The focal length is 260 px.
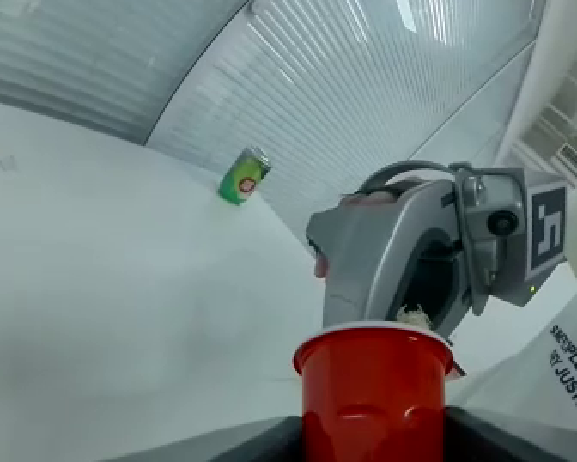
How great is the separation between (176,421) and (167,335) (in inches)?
3.07

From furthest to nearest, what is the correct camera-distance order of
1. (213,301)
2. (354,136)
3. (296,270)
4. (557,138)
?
(557,138), (354,136), (296,270), (213,301)

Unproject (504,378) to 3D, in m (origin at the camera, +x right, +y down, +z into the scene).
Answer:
(0.149, 0.103, 0.121)

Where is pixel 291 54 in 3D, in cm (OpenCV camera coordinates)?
(-1.4, -40.2, 56.2)

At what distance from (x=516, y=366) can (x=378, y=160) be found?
1.10m

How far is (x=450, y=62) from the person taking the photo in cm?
84.1

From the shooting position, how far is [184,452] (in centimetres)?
6.1

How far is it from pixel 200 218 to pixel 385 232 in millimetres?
367

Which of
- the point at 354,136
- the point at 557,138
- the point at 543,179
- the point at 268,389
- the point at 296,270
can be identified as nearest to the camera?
the point at 543,179

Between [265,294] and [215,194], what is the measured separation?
9.98 inches

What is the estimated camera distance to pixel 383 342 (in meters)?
0.08

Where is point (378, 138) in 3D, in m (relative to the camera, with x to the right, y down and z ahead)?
(0.341, -0.383, 0.987)

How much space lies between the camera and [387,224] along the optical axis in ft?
0.35

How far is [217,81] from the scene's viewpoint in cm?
52.4

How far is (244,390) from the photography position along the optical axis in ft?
0.71

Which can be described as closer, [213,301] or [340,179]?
[213,301]

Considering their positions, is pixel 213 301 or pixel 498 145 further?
pixel 498 145

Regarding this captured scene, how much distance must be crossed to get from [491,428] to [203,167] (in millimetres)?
689

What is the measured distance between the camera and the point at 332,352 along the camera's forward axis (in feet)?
0.30

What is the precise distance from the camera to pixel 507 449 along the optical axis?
38 millimetres

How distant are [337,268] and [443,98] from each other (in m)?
1.28

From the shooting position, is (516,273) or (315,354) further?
(516,273)

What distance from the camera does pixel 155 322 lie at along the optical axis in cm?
22.6
